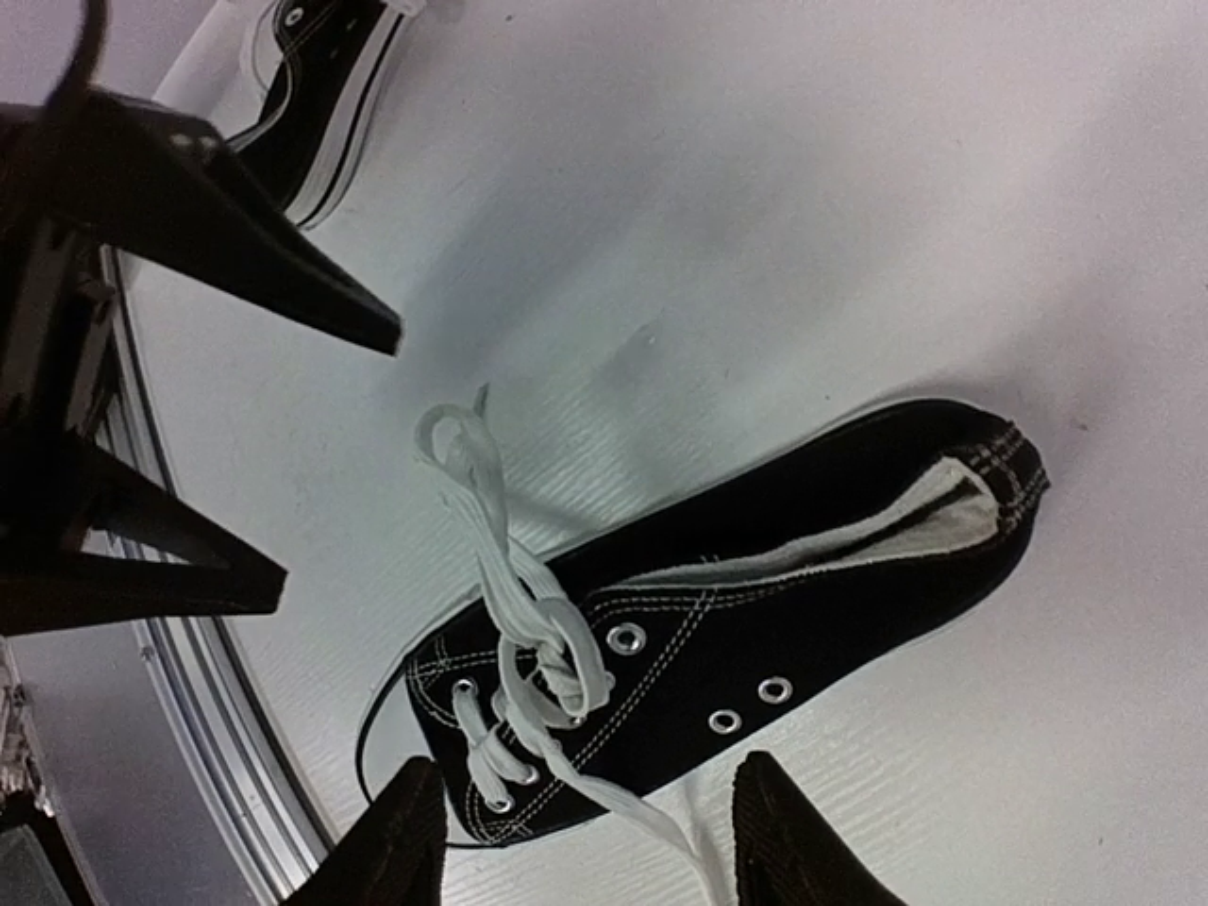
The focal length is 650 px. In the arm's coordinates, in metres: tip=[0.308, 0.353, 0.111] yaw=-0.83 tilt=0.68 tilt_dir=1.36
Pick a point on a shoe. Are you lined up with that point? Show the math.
Shoe: pixel (814, 567)
Spot straight below the gripper: (721, 670)
Offset right in the picture ≈ 0.024 m
Offset up in the picture ≈ 0.028 m
Picture right, in the arm's axes = (cos(yaw), sin(yaw)) = (cos(-0.83), sin(-0.83)) = (0.675, -0.738)
Picture up, in the arm's axes = (-sin(yaw), cos(yaw)) = (0.738, 0.675)
Move = offset right × picture right + offset up × picture up = 0.024 × (0.675, -0.738) + 0.028 × (0.738, 0.675) = (0.037, 0.001) m
New position = tip + move = (0.308, 0.353) + (0.037, 0.001) = (0.345, 0.354) m
Distance to move = √(0.037² + 0.001²) = 0.037 m
Lined up (within 0.02 m)? 0.037 ≥ 0.02, so no
